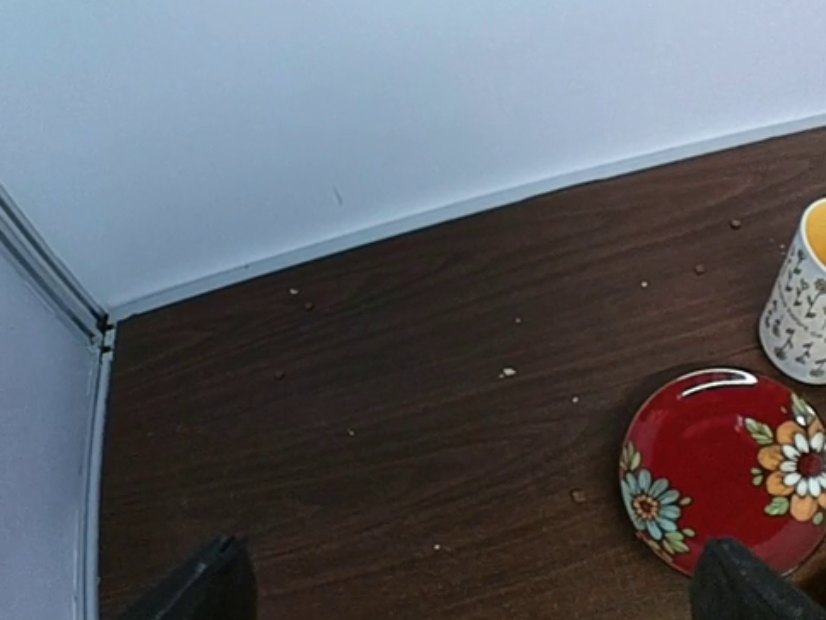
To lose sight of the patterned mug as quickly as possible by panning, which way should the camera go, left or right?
left
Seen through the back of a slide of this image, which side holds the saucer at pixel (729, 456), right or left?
left
